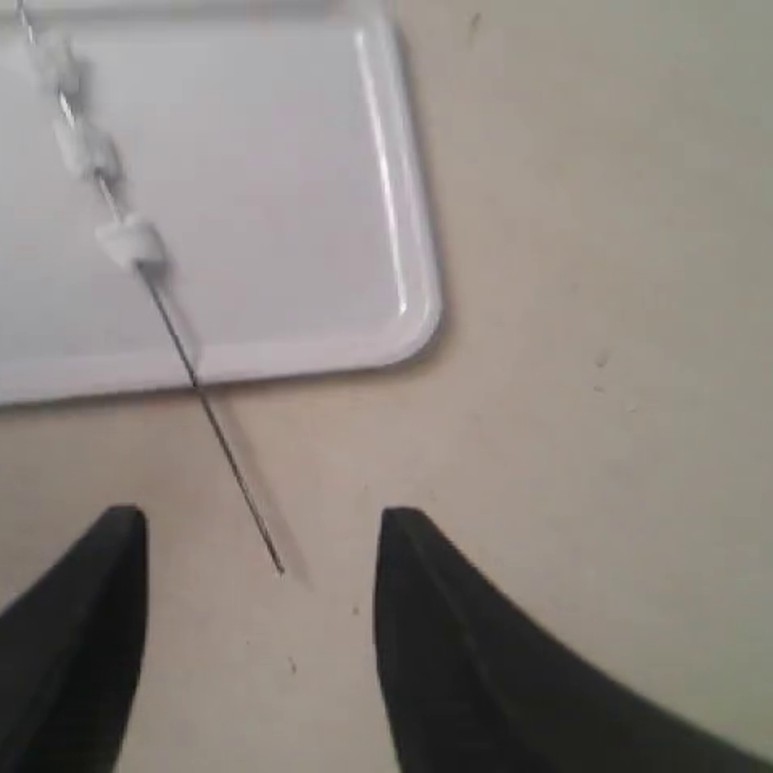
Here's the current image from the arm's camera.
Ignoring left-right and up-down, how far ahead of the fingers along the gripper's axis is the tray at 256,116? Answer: Measured along the approach axis, the fingertips are short of the tray at 256,116 by 298 millimeters.
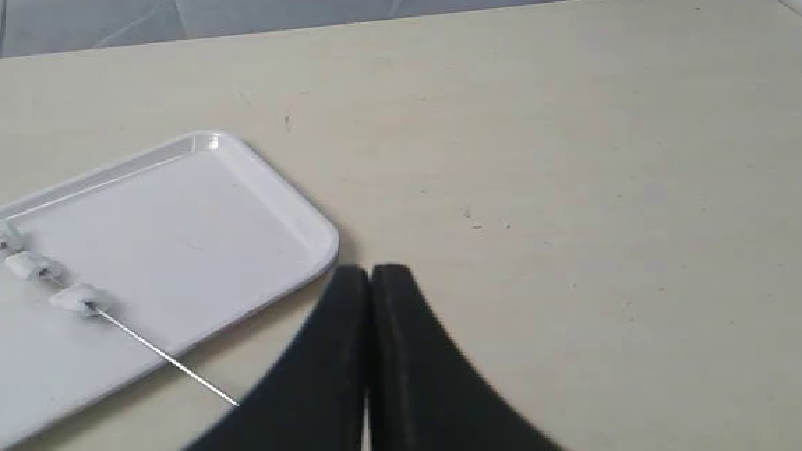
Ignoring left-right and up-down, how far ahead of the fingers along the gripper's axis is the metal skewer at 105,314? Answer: Measured along the approach axis, the fingertips are short of the metal skewer at 105,314 by 212 millimeters.
